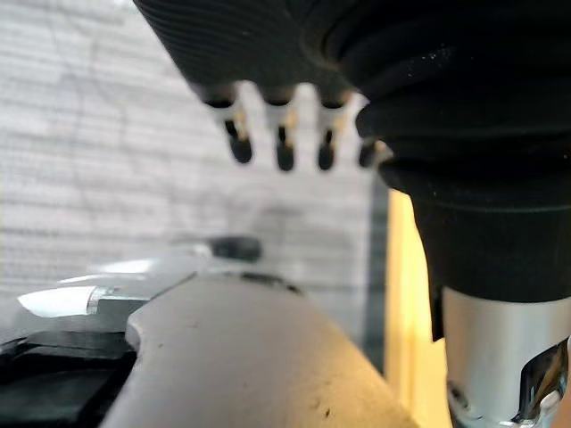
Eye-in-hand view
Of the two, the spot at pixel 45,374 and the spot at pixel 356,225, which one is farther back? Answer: The spot at pixel 356,225.
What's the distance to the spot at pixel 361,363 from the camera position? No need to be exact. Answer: Around 8 cm.
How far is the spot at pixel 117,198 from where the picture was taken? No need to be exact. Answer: Around 50 cm.
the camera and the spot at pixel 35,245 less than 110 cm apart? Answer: Yes.
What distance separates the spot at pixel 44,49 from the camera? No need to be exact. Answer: Around 49 cm.
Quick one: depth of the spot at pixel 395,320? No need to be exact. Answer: Around 44 cm.
